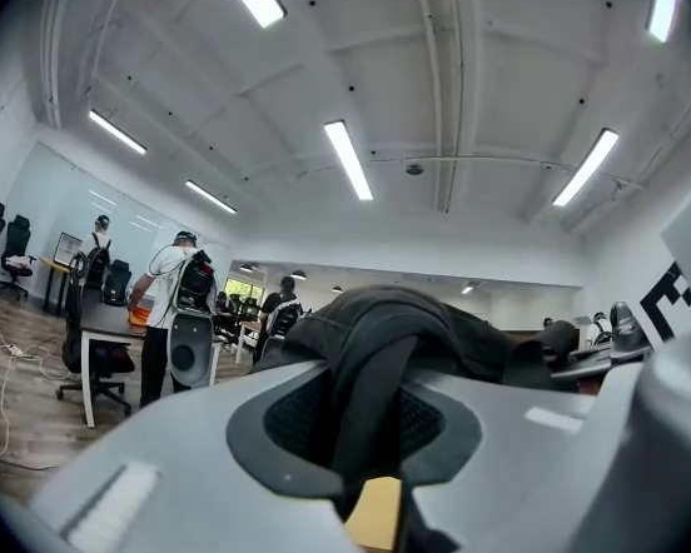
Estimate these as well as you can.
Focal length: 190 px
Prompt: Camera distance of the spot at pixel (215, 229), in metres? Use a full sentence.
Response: The spot at pixel (215, 229) is at a depth of 4.33 m.

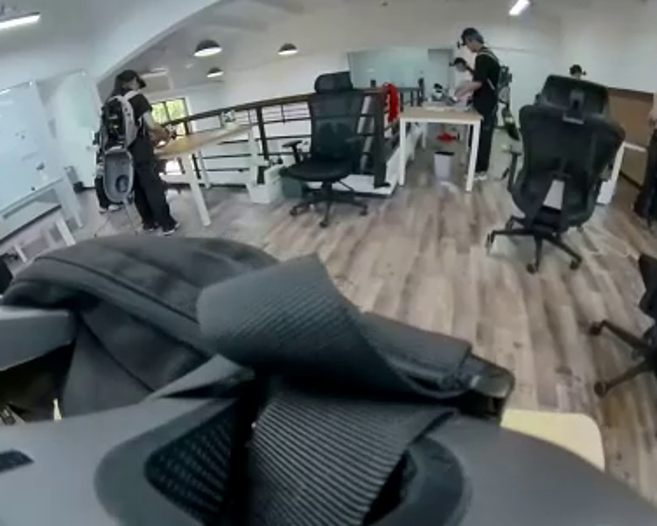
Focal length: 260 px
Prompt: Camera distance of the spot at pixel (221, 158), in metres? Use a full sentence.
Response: The spot at pixel (221, 158) is at a depth of 3.05 m.

